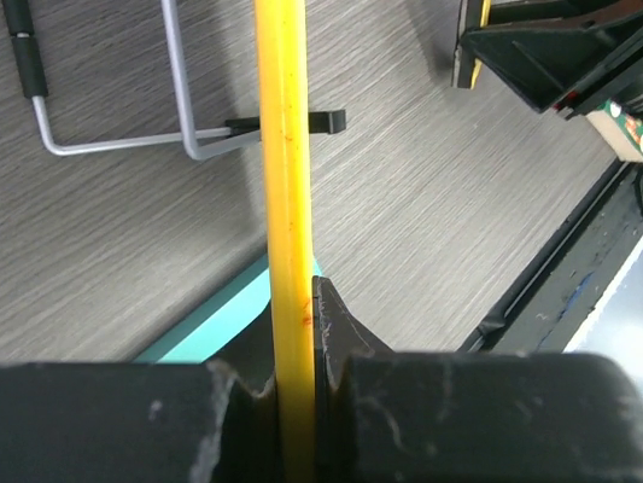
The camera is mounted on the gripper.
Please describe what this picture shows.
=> A dark gripper holds a long yellow bar above a grey wood-grain surface, with a bent metal wire object, a teal item and another black device nearby.
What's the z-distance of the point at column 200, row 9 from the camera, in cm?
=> 25.7
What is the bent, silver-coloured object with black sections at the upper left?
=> It appears to be a metal wire frame or stand with black sleeves, although its exact purpose is unclear.
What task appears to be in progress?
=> The gripper appears to be holding or moving a long yellow bar.
